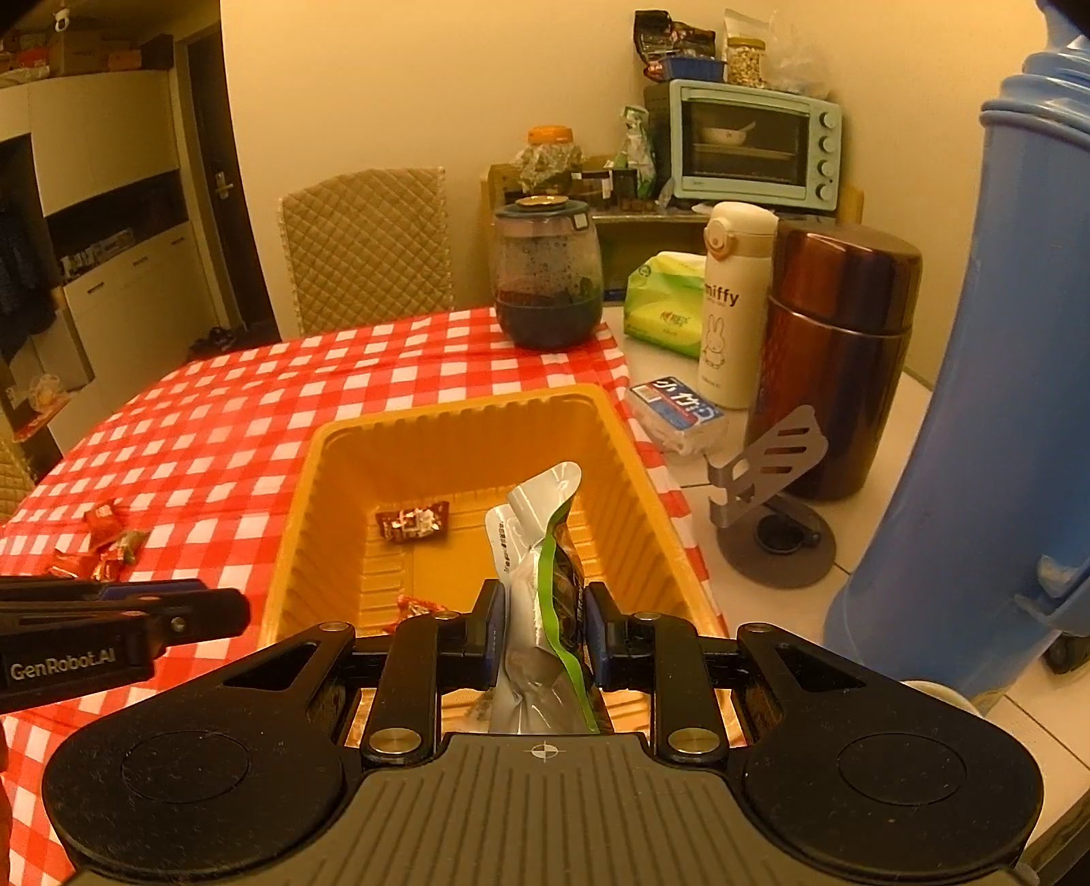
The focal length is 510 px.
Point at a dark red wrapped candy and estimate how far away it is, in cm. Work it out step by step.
Pixel: (413, 523)
Endpoints: (378, 530), (447, 517)
Size in pixels = sqrt((447 - 378)^2 + (530 - 517)^2) = 70 px
Real size ≈ 4.9 cm
Depth = focal length * real size / size in pixels = 510 * 4.9 / 70 = 35.7 cm
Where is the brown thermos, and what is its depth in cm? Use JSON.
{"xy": [838, 355], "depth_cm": 28.6}
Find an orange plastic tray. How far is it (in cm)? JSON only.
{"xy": [464, 409], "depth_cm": 35.7}
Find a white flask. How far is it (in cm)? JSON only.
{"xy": [733, 300], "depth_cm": 39.2}
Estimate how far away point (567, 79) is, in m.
1.064
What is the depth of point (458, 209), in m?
1.267
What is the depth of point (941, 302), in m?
0.755
